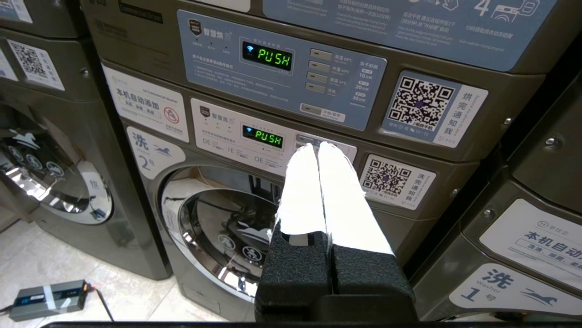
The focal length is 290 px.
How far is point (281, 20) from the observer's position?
13.72 inches

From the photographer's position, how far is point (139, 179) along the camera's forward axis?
822 millimetres

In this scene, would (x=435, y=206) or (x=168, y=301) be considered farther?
(x=168, y=301)

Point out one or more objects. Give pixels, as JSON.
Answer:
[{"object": "cable", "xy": [103, 302]}]

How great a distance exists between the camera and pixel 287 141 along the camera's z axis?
465 millimetres

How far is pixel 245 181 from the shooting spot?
0.580m

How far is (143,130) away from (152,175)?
136 mm

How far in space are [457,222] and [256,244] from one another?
1.453 ft

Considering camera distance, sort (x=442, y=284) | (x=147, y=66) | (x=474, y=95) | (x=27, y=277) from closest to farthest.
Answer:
(x=474, y=95), (x=147, y=66), (x=442, y=284), (x=27, y=277)

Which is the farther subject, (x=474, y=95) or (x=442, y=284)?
(x=442, y=284)

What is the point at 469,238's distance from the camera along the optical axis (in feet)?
1.538

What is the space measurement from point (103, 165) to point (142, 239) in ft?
1.100

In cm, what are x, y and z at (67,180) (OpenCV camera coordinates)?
(-67.8, 5.3, 89.4)

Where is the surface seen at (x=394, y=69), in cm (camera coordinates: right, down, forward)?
(12.1, -10.9, 34.4)

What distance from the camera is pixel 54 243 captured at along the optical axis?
1270mm

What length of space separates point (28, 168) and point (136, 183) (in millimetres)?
415

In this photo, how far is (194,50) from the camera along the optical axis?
0.417 m

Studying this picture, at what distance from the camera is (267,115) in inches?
17.61
